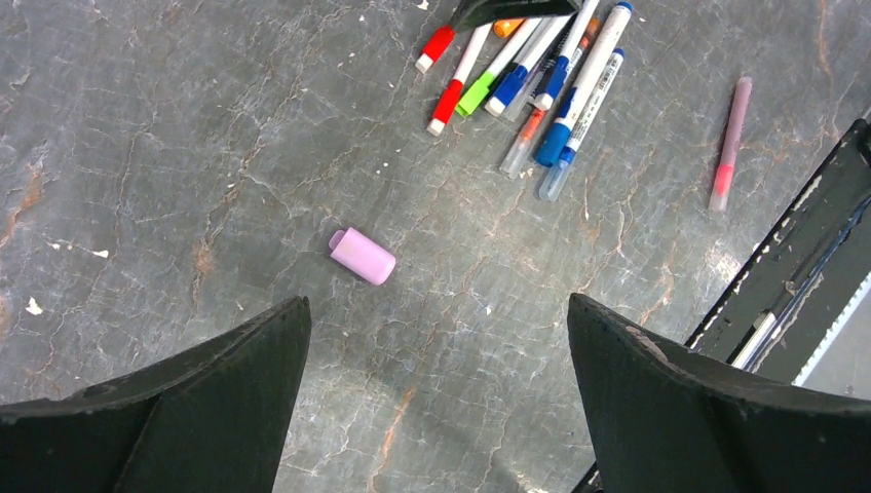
Query: Teleop check — nudging the hand 10 cm forward, would it still be short of the orange cap at pixel (506, 31)? Answer in JSON.
Result: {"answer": true}
Query: How much left-right adjustment before the fingers are lined up with the pink pen at pixel (745, 82) (centimeters)? Answer in JSON. Positive means right.
Result: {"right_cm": 26.9}
Query: am I lined up on the orange cap at pixel (506, 31) to within 4 cm
Answer in JSON.
Result: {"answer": false}
Query: If the end effector travels 50 cm straight along where it's pointed, does it stop short of the pink pen at pixel (745, 82)? Answer in JSON.
Result: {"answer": false}
